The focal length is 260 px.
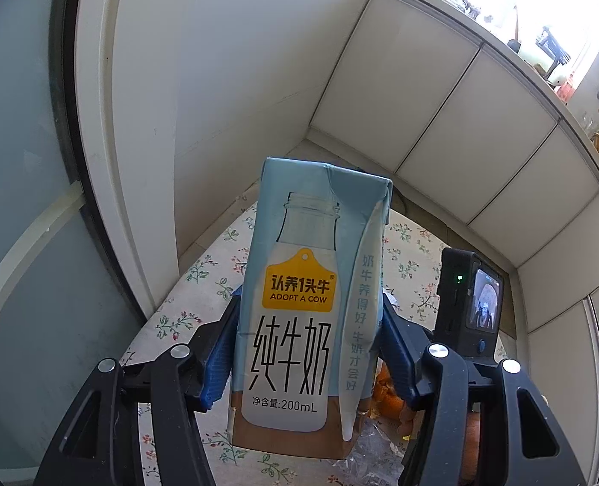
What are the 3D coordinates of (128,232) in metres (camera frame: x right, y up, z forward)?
(-0.132, 0.007, 0.173)

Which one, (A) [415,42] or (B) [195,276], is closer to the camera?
(B) [195,276]

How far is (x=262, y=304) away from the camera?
90 millimetres

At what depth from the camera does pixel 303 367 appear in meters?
0.088

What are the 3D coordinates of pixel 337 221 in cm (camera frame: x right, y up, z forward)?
(1.4, 0.8, 9.4)

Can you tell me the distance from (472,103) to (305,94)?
0.573m

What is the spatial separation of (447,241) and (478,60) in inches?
29.10

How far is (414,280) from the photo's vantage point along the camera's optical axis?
1.362 ft

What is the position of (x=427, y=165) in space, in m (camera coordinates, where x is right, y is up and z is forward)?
(0.491, 0.295, 0.898)

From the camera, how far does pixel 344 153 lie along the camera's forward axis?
1041 millimetres

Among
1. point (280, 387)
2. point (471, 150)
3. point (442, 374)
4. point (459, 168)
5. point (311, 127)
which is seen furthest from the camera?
point (311, 127)

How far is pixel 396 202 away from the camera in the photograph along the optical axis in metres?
1.015

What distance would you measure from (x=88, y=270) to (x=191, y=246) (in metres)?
0.456

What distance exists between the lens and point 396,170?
38.41 inches

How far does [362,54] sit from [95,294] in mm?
963

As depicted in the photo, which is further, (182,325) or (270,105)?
(270,105)

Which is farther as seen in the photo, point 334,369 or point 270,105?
point 270,105

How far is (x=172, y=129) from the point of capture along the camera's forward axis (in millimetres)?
166

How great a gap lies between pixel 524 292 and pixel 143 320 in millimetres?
1349

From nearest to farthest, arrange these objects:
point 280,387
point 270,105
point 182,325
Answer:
point 280,387 → point 182,325 → point 270,105

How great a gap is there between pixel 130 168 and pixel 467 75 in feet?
3.120

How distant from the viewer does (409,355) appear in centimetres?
7.3

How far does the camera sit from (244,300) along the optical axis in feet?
0.297
